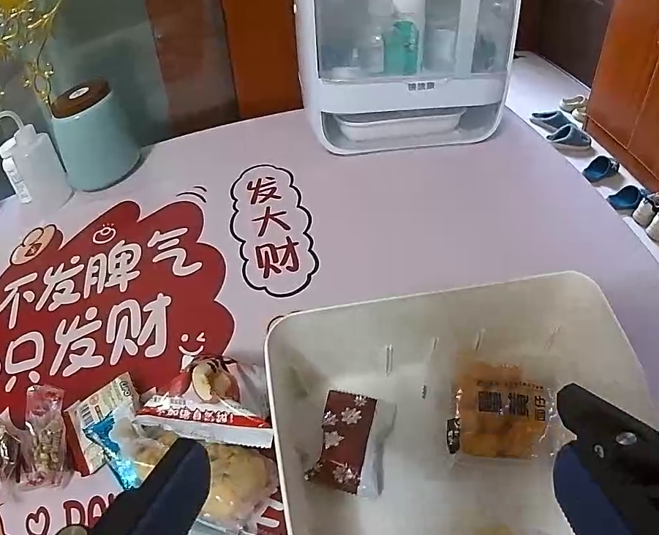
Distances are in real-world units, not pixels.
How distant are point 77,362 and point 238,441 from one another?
0.225 m

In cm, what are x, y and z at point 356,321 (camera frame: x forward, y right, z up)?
(30.2, 1.8, -3.7)

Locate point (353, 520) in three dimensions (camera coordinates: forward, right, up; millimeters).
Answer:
(269, 13, -170)

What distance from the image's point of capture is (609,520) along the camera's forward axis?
0.222ft

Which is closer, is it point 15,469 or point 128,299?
point 15,469

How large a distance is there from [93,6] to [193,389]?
562 millimetres

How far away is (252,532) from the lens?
256mm

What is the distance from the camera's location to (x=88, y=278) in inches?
17.79

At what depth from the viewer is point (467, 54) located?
1.521 ft

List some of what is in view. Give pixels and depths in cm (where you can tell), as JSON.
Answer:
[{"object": "teal canister", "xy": [94, 137], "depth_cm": 51.2}, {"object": "squeeze bottle", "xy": [25, 163], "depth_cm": 49.7}, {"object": "white dispenser cabinet", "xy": [405, 52], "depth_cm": 48.2}, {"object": "white bin", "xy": [300, 433]}, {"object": "brown snowflake wrapper", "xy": [344, 442], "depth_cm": 29.2}]

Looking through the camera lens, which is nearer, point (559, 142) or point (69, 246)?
point (69, 246)

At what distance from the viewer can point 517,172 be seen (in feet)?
1.713

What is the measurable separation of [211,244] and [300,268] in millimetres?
107

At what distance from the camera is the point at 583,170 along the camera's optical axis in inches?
66.15

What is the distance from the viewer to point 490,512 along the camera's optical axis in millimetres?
262

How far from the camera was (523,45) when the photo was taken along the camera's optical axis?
272.4cm

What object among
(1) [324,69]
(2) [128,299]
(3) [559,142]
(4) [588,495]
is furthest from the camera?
(3) [559,142]

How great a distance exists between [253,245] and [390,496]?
28.1cm
